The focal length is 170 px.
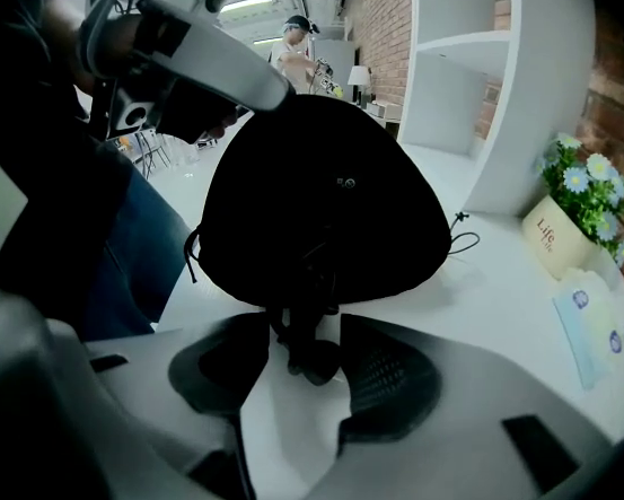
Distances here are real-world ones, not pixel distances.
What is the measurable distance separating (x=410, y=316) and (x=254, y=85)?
0.633 ft

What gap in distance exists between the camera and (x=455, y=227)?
0.19m

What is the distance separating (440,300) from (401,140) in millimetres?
414

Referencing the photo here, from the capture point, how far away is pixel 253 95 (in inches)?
2.35

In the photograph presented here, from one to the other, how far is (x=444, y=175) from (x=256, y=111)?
0.36m

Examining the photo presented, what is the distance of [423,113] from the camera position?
0.29 metres

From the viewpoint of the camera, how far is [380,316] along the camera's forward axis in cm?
13.7

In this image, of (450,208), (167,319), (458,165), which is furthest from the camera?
(458,165)

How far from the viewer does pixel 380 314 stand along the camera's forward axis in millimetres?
138

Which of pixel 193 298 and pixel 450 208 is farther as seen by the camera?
pixel 450 208

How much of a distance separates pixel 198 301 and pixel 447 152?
59.3cm

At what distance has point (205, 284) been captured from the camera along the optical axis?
154mm

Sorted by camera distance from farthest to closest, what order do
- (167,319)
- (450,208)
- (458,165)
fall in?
(458,165)
(450,208)
(167,319)

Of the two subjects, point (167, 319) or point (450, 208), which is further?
point (450, 208)

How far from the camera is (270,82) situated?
0.06 m

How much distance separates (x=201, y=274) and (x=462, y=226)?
332mm

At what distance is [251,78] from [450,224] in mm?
268

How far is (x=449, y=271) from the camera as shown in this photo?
6.10 inches

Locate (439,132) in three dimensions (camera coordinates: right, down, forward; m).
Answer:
(0.340, -0.299, 0.323)

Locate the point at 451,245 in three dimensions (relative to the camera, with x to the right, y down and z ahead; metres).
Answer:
(0.171, -0.002, 0.175)

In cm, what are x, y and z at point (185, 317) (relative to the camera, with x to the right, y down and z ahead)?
(-11.6, 6.6, 13.3)

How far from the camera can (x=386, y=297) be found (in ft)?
0.48
